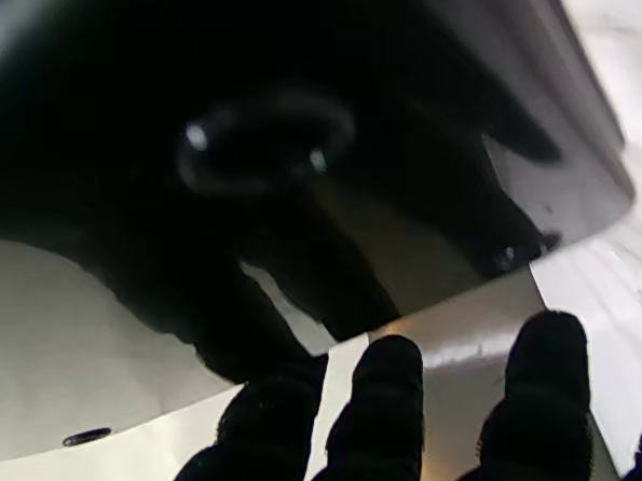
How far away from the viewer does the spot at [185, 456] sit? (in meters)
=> Close to 0.557 m.
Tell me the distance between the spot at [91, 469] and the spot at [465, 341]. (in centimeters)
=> Close to 38.0 cm.
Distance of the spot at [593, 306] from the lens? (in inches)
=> Its depth is about 16.5 in.
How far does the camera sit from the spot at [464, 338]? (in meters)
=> Roughly 0.577 m.
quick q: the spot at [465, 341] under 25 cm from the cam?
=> No.
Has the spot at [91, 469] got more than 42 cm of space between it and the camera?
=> Yes.
